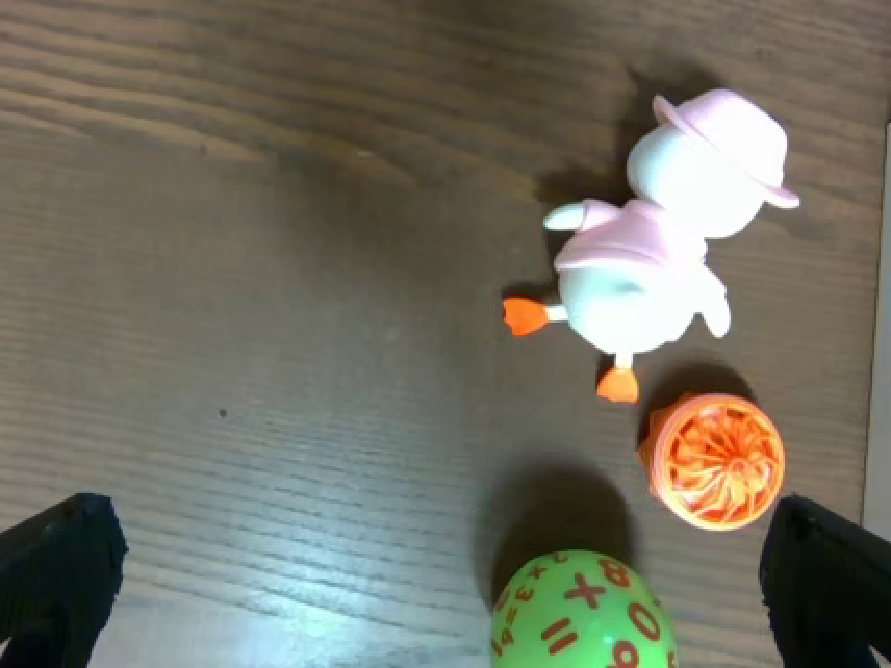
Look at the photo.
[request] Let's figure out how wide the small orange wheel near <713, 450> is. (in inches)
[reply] 2.1 inches
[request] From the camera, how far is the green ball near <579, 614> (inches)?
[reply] 8.6 inches
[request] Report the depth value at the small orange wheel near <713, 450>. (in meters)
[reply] 0.258 meters
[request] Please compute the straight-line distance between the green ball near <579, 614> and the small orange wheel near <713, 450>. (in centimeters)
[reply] 8.4 centimeters
